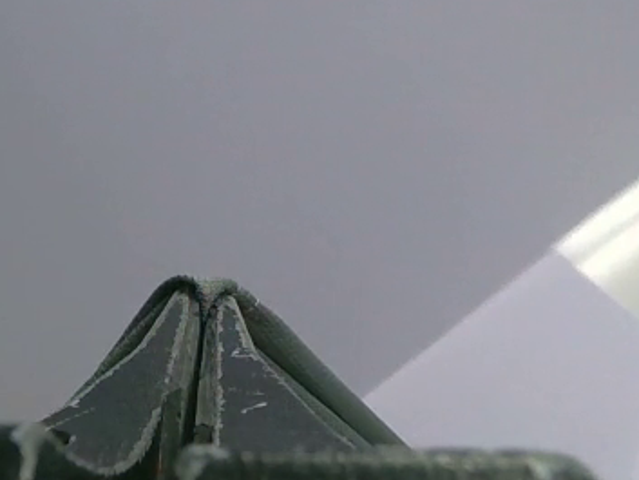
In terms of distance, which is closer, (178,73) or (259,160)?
(178,73)

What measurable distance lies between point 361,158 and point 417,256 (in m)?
0.209

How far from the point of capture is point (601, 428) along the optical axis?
101.6 cm

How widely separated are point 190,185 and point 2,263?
9.51 inches

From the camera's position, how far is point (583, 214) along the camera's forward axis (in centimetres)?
115.3

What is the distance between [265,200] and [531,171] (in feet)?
1.328

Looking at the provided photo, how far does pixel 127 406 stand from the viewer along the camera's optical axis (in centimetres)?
8.4

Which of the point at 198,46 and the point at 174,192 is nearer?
the point at 198,46

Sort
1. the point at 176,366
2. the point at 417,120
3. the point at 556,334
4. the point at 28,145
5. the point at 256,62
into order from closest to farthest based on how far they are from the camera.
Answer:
the point at 176,366, the point at 28,145, the point at 256,62, the point at 417,120, the point at 556,334

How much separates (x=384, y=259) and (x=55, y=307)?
1.517ft

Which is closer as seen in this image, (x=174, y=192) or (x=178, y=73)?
(x=178, y=73)

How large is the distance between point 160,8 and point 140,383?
0.689 m

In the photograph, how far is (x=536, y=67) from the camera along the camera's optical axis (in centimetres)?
95.3

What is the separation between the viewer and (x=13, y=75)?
693 millimetres

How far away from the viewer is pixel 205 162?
32.89 inches

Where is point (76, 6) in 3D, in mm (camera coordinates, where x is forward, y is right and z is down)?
(682, -243, -235)

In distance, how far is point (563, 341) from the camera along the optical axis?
3.619 feet

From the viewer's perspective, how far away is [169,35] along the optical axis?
28.95 inches

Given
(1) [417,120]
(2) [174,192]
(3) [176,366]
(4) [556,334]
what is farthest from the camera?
(4) [556,334]

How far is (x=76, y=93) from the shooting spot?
2.392ft

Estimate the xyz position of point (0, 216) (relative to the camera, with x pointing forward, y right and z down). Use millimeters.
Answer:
(769, -362, -26)

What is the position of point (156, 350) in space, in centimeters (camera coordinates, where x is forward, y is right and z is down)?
(10.7, -2.5, 1.7)

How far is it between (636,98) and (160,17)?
70.3cm
